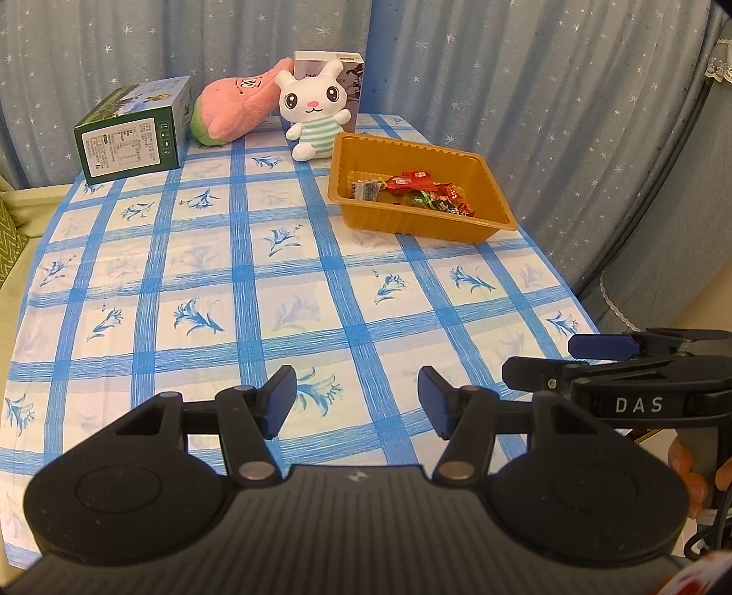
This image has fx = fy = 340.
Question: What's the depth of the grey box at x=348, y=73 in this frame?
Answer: From the look of it, the grey box at x=348, y=73 is 0.572 m from the camera.

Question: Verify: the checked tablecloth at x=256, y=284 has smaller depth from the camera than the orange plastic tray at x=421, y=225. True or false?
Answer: true

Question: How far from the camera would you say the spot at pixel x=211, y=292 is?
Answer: The spot at pixel x=211, y=292 appears at a camera distance of 0.383 m.

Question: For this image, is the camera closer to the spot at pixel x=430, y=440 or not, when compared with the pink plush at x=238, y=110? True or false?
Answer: true

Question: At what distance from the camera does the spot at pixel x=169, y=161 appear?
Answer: The spot at pixel x=169, y=161 lies at roughly 0.532 m from the camera.

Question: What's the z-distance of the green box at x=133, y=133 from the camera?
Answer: Measured from the camera, the green box at x=133, y=133 is 0.463 m away.

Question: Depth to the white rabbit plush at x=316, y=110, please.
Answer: From the viewpoint of this photo, the white rabbit plush at x=316, y=110 is 0.543 m away.

